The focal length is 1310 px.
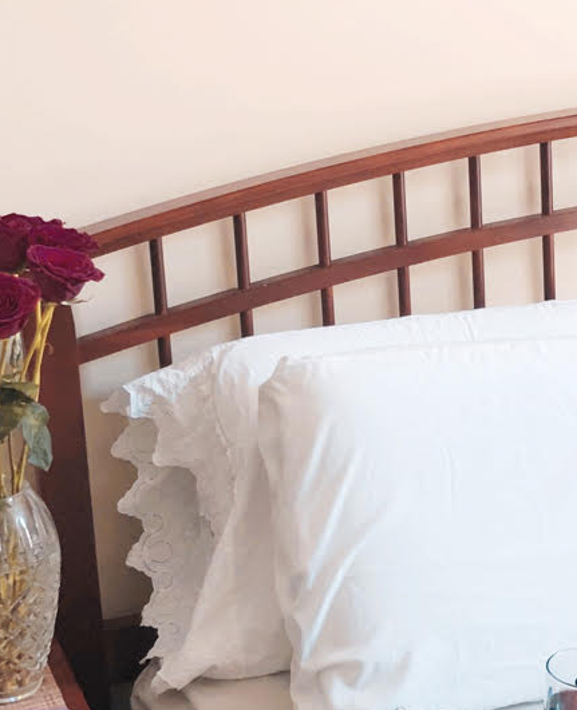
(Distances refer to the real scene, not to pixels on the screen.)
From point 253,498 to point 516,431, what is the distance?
30 cm

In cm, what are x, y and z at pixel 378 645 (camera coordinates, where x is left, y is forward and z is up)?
(-9, 133, -29)

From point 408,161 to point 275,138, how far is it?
17 centimetres

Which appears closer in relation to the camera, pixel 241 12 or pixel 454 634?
pixel 454 634

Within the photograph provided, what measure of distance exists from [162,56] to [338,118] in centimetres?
25

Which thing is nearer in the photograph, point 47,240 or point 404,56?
point 47,240

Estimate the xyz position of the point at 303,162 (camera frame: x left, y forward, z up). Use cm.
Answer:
(-2, 168, 25)

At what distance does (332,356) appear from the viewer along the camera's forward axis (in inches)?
55.2

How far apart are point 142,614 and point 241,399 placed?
0.31 metres

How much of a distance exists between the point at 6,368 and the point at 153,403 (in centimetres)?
17

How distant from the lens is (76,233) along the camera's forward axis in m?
1.30

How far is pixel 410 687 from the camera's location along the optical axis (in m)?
1.33

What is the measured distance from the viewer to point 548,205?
1761mm

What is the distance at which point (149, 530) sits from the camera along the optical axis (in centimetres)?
157

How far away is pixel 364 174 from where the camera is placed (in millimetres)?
1627

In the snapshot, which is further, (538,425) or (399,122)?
(399,122)

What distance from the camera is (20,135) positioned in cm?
154

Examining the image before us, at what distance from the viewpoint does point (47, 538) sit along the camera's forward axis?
1.38m

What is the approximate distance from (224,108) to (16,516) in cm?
58

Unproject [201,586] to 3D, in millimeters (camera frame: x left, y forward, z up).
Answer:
(98, 1513, -263)

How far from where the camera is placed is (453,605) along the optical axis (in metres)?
1.35
